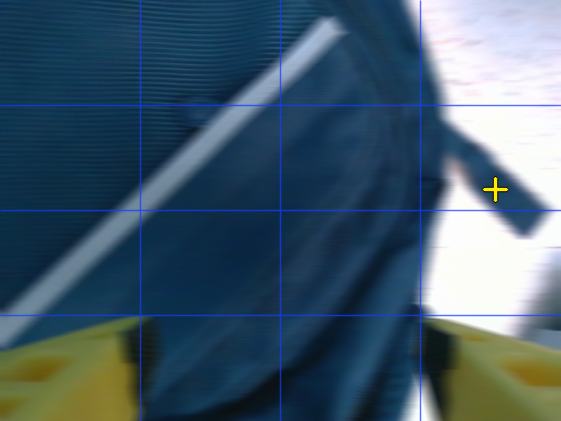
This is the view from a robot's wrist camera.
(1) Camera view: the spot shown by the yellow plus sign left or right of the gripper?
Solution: right
